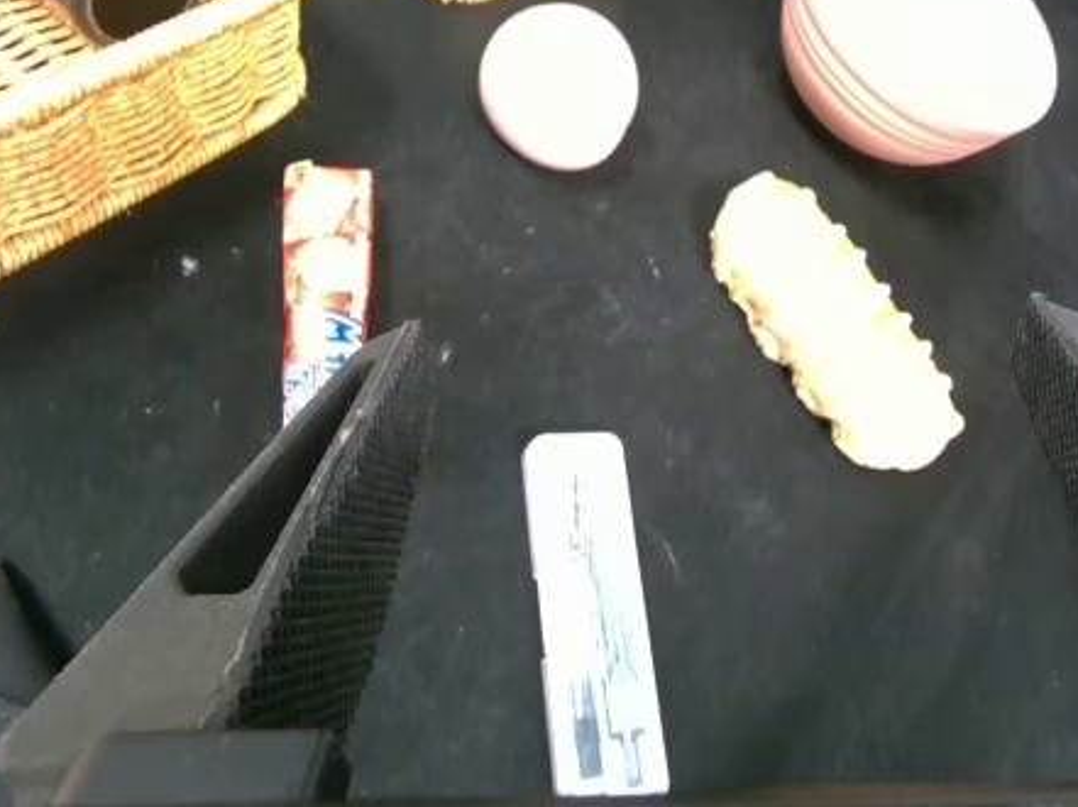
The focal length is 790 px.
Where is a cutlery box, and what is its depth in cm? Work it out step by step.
Pixel: (592, 615)
Opposite edges: (542, 620), (644, 609)
Apparent size = sqrt((644 - 542)**2 + (620 - 609)**2) = 103 px
Actual size ~ 3.5 cm
Depth = focal length * actual size / apparent size = 790 * 3.5 / 103 = 26.8 cm
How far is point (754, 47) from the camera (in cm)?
42.6
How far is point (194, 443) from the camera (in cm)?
24.8
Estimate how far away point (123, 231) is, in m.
0.264
